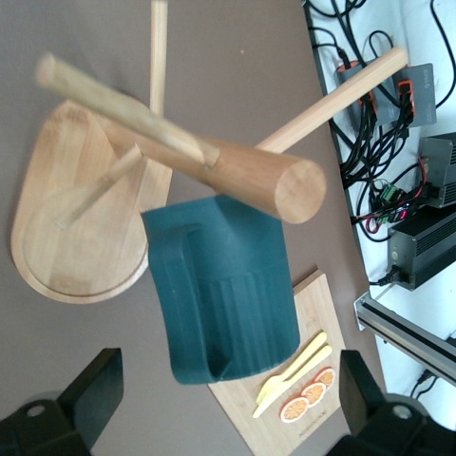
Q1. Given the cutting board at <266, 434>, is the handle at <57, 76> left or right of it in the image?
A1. left

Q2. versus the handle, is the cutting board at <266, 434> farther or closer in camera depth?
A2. farther

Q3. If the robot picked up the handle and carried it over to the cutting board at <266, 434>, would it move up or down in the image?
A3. down

